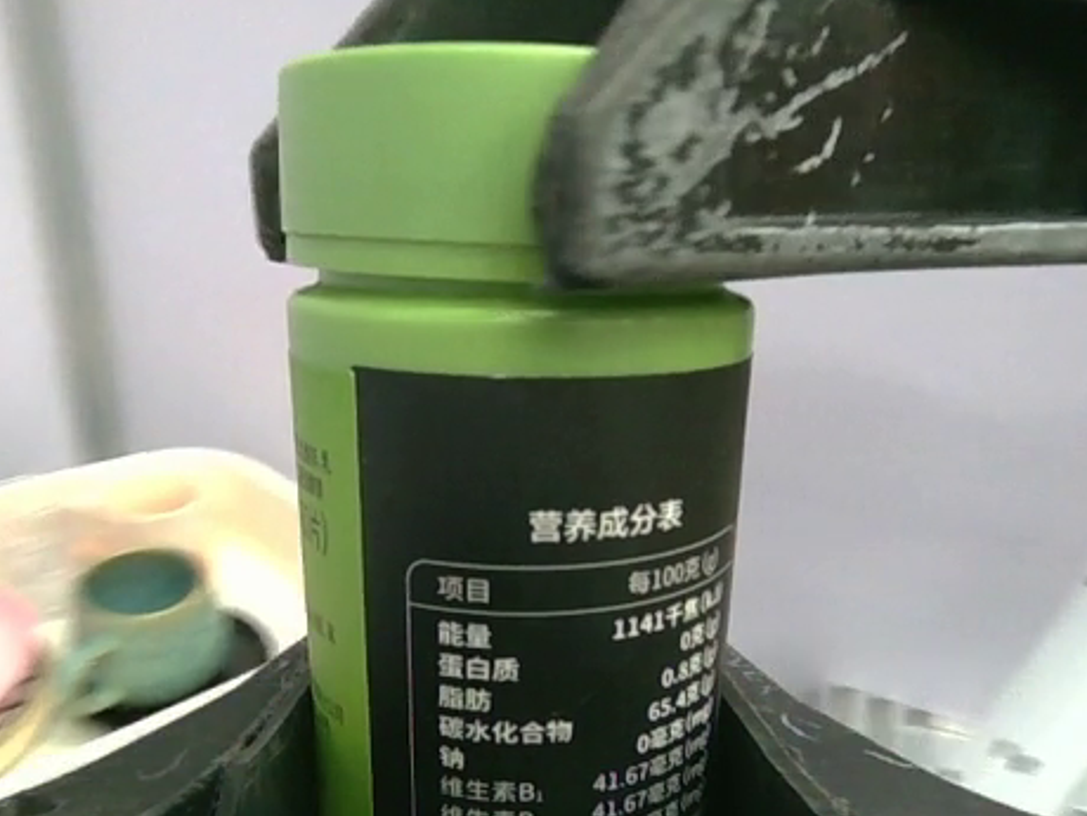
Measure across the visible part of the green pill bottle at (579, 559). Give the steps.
Physical span ~ 4.7 cm
Edges: (306, 574), (733, 552)
Span in pixels = sqrt((733 - 306)**2 + (574 - 552)**2) = 428 px
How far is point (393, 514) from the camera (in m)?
0.089
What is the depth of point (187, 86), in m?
0.707
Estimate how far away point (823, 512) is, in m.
0.694
